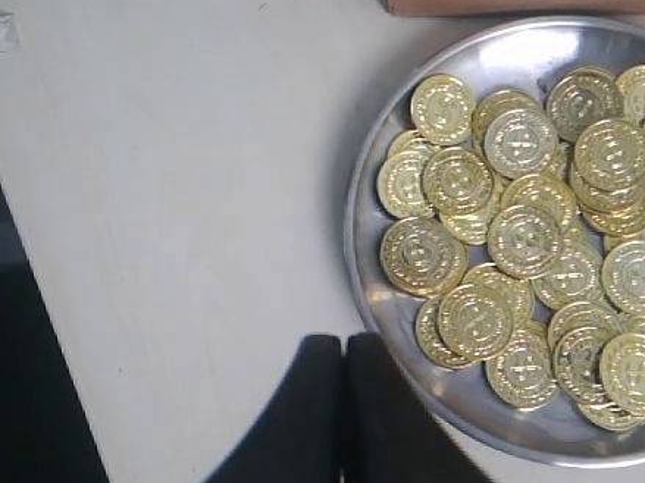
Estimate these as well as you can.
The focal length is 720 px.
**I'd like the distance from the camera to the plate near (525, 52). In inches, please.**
About 13.7 in from the camera.

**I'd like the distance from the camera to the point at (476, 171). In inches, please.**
About 13.5 in from the camera.

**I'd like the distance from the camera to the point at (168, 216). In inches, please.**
About 14.2 in from the camera.

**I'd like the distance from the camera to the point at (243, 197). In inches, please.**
About 14.1 in from the camera.

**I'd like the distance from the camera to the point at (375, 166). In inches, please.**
About 13.7 in from the camera.

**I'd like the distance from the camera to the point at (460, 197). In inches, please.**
About 13.4 in from the camera.

